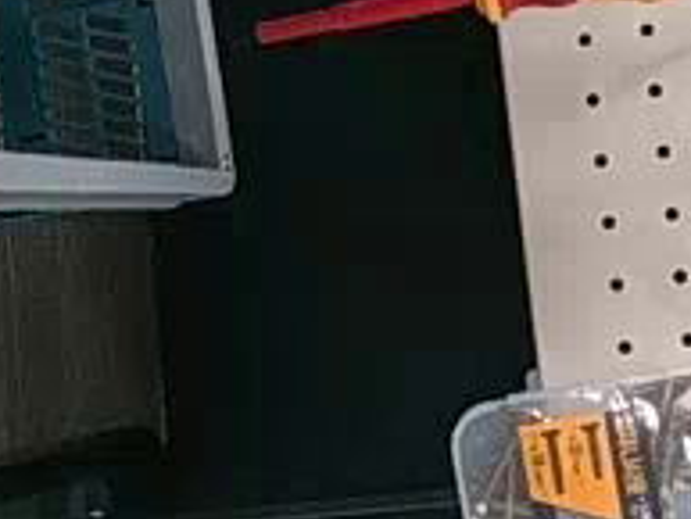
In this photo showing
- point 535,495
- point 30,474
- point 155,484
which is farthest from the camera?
point 155,484

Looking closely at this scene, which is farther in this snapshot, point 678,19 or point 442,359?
point 442,359

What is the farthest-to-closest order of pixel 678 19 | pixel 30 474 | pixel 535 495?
pixel 30 474, pixel 678 19, pixel 535 495

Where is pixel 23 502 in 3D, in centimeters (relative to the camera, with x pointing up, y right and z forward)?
(-12.5, -16.2, 43.3)

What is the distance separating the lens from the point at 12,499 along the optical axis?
428mm

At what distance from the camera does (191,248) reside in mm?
530

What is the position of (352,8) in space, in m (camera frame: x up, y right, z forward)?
(0.096, 0.004, 0.302)

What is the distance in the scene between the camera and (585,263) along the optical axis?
0.35 meters

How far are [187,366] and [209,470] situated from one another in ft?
0.23

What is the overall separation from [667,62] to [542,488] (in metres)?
0.20

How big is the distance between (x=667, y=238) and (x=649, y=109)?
61 mm

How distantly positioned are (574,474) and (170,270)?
34.5cm

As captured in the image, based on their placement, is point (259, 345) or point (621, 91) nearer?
point (621, 91)

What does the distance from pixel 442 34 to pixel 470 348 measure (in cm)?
18.6

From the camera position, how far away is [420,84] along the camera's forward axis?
1.511 feet

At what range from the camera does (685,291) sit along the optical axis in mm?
333

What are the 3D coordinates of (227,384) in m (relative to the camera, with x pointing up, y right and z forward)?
(-0.081, -0.073, 0.521)

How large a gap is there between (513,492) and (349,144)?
26.8 cm

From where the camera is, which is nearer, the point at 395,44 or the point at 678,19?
the point at 678,19

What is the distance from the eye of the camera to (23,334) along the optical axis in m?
0.48

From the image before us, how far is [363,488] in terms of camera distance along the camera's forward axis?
0.48m

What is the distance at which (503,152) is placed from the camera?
0.44 m

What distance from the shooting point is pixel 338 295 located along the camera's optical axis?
48.8cm
